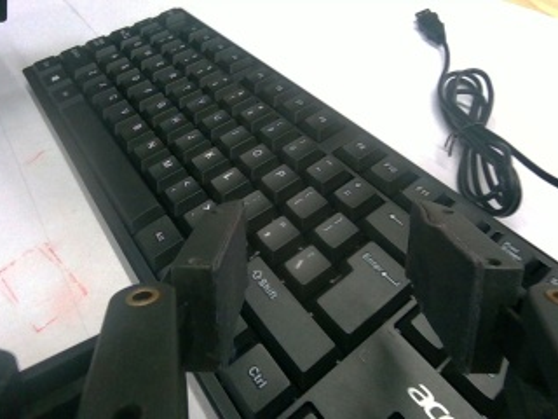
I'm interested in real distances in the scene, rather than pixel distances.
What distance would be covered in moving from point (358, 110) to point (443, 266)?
17.2 cm

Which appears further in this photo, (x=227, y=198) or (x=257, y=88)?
(x=257, y=88)

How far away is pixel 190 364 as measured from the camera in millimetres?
77

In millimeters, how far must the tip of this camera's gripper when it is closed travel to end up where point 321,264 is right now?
34

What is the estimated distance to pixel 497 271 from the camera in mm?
67

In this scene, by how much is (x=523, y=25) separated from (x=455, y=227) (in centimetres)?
30.1

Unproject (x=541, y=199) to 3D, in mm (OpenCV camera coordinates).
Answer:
(129, -5, 180)

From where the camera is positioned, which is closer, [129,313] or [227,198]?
[129,313]

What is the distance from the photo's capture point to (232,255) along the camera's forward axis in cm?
8.4

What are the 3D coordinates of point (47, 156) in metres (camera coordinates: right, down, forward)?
(-0.137, -0.032, 0.229)

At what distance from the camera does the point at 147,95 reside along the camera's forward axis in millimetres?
227

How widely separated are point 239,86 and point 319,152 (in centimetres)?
7.9

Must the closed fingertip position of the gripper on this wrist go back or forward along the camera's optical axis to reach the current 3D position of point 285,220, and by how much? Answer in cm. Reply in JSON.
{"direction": "forward", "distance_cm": 4.5}

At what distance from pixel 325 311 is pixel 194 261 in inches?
2.76

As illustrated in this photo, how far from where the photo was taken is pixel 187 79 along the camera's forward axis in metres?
0.234

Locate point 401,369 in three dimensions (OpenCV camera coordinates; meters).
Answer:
(0.040, 0.051, 0.120)

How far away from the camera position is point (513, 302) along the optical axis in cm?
6.9

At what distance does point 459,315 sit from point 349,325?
5.7 centimetres

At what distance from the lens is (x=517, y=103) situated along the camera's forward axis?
0.230 m

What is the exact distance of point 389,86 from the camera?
0.250m

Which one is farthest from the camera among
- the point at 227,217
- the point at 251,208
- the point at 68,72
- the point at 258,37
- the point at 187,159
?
the point at 258,37

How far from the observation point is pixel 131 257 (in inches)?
6.32

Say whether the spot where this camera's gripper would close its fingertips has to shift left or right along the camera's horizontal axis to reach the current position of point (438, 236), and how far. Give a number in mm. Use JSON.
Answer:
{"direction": "right", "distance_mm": 22}

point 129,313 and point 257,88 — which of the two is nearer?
point 129,313

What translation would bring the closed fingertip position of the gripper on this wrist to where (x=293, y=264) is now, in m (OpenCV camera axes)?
(-0.008, 0.014, 0.032)

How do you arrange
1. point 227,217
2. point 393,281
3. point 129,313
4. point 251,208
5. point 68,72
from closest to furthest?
point 129,313
point 227,217
point 393,281
point 251,208
point 68,72

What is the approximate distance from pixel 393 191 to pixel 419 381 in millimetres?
78
